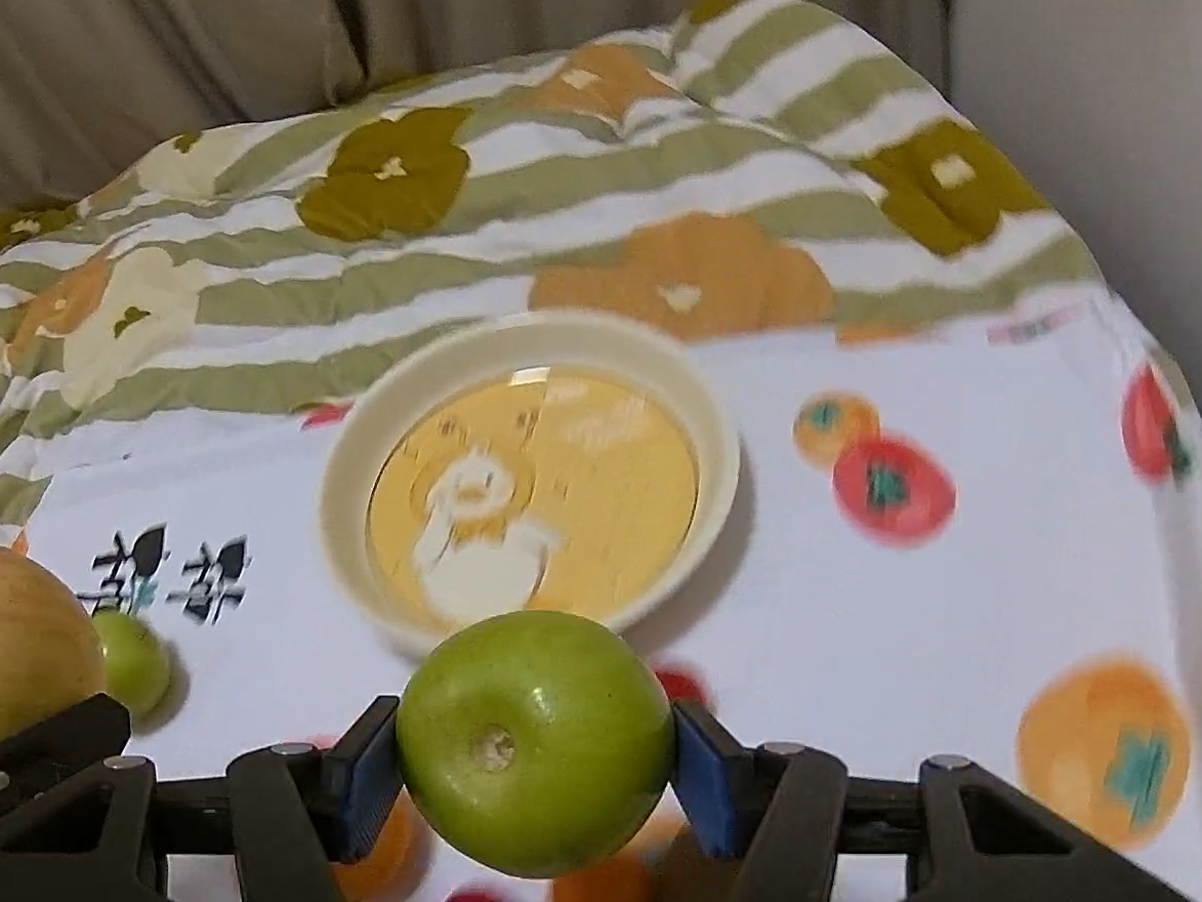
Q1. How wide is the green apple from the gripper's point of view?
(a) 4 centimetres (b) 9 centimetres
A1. a

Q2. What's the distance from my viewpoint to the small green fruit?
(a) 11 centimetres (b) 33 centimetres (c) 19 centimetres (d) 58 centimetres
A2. b

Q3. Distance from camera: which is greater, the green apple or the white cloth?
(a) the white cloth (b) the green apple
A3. a

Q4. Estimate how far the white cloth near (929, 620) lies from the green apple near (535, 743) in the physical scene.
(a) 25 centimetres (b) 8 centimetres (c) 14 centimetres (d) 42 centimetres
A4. a

